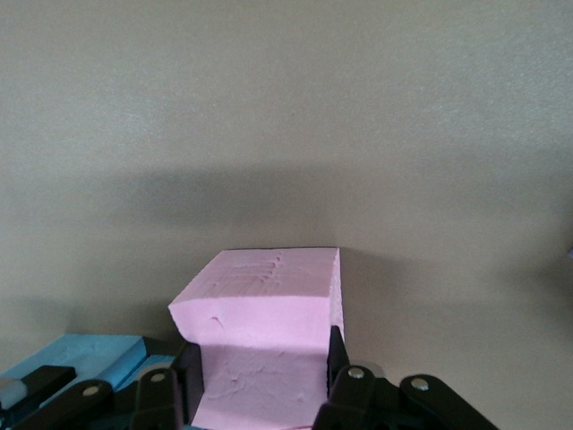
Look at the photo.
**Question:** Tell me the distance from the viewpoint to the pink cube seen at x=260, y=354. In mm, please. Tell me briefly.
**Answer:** About 130 millimetres.

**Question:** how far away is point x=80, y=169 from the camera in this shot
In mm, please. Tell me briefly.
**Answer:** I'd say 200 millimetres.

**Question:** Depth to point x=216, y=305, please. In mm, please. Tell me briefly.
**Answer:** Roughly 128 millimetres from the viewpoint.

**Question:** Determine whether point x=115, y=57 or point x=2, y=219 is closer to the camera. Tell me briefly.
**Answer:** Point x=115, y=57 sits closer.

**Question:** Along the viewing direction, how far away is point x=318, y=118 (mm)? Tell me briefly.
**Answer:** Maybe 168 millimetres.

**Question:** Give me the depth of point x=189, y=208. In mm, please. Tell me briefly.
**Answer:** Depth: 191 millimetres.

